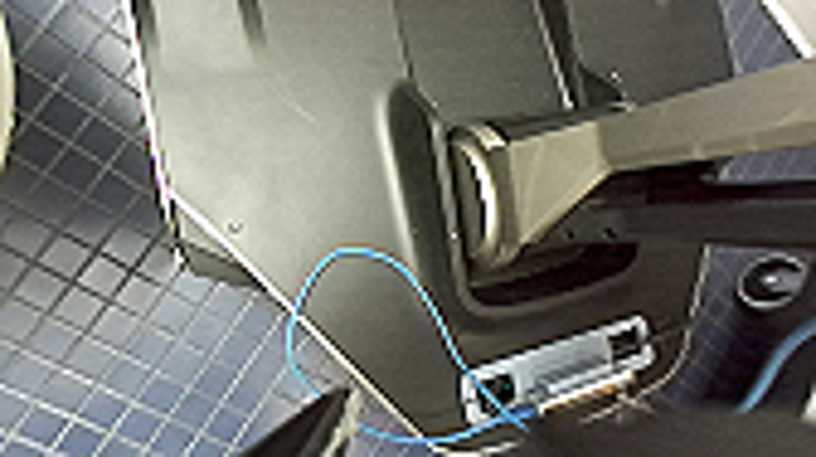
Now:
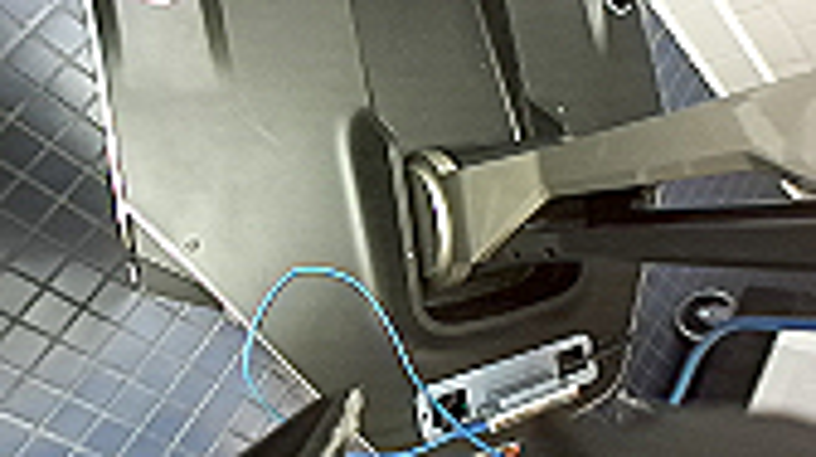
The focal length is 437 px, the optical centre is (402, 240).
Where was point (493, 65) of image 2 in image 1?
[541, 30]
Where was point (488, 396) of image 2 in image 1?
[536, 381]
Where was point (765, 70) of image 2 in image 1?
out of view
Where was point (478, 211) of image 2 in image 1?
[528, 188]
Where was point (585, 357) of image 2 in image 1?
[639, 341]
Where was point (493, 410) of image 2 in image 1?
[541, 396]
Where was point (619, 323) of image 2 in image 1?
[679, 304]
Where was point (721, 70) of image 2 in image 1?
[801, 21]
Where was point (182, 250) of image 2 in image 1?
[225, 235]
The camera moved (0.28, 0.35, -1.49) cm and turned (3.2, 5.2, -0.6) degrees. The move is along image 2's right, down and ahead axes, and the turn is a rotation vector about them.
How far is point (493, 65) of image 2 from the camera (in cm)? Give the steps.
Same point in image 1: (541, 30)
Lens distortion: small
With the camera's turn undone = (541, 30) rotated by (-3.2, -5.2, 0.6) degrees = (498, 65)
Parallax in x = 498 − 493 = 5 px, too small to triangulate
Depth by eye ≈ 52.0 cm
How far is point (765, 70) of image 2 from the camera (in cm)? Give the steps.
Same point in image 1: out of view, so can't triangulate
Depth by eye ≈ 85.3 cm
